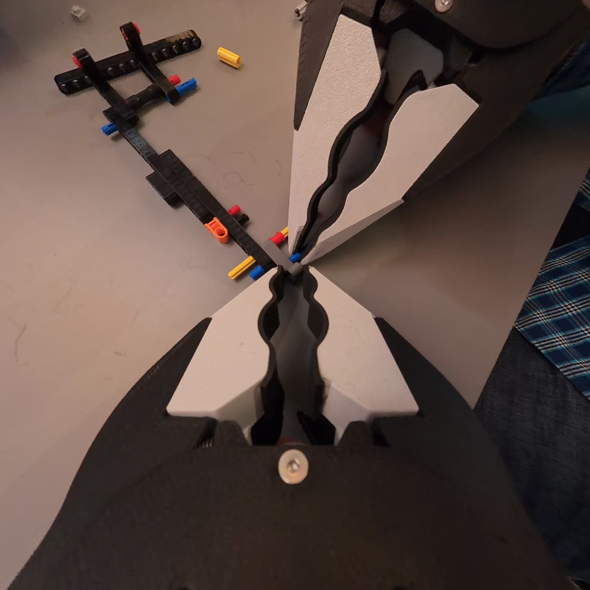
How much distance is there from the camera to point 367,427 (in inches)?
2.33

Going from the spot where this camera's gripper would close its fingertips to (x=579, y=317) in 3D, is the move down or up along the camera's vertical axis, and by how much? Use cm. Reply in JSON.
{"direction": "down", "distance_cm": 3.2}

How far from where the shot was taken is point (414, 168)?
0.357 feet

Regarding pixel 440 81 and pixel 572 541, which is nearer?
pixel 440 81

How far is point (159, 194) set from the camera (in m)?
0.160

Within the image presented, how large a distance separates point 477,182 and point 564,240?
10.9 cm

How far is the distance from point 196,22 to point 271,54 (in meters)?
0.064

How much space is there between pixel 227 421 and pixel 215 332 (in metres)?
0.035

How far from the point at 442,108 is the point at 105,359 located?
19.9 cm

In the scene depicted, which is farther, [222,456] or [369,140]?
[369,140]

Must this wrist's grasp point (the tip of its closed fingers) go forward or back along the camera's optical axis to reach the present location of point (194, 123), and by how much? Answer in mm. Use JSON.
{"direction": "forward", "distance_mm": 22}

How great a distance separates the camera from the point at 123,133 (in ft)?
0.525

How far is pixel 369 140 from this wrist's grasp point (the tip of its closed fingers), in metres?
0.116

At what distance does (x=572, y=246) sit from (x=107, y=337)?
1.140ft

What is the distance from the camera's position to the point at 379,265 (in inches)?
6.33

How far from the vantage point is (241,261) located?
154mm

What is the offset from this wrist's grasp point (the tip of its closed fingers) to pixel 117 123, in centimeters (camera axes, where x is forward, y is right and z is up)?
(0.9, -11.5, 9.6)

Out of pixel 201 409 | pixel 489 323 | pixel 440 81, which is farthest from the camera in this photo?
pixel 489 323

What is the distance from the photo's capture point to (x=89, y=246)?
149mm

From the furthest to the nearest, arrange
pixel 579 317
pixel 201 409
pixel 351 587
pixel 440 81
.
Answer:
pixel 579 317 > pixel 440 81 > pixel 201 409 > pixel 351 587

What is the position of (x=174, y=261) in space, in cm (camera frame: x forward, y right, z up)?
(15.1, -7.4, 2.0)

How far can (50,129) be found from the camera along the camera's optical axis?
16.3cm

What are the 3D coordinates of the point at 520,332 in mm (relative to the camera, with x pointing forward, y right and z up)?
(190, 173, -29)

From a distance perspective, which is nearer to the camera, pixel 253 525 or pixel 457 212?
pixel 253 525

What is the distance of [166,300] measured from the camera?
0.478ft

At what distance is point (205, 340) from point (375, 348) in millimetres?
57

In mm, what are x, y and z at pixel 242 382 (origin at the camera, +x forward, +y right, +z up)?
(70, -15, -25)
